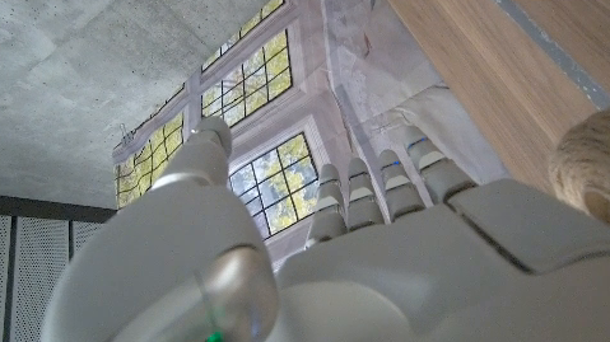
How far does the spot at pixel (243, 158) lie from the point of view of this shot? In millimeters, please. Close to 667 millimeters.
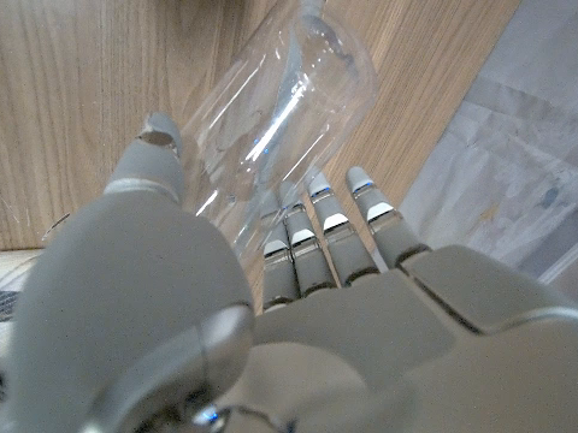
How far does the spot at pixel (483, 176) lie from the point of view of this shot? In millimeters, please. Close to 353 millimeters.
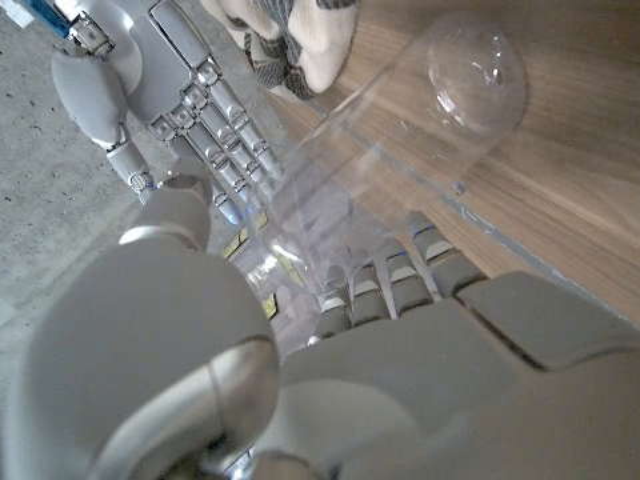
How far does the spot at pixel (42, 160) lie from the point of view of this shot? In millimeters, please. Close to 623 millimeters.
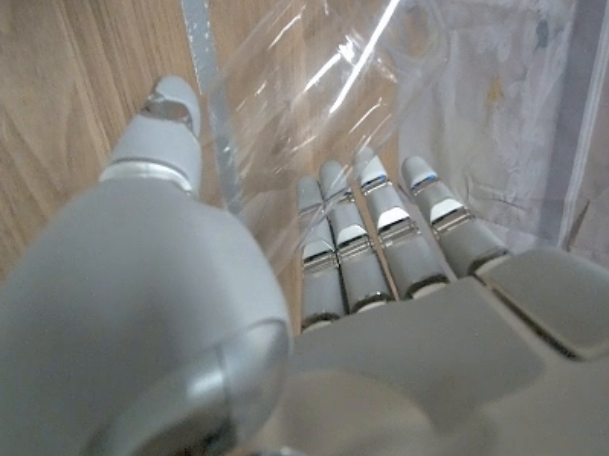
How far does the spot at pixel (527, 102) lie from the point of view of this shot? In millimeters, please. Close to 320 millimeters.
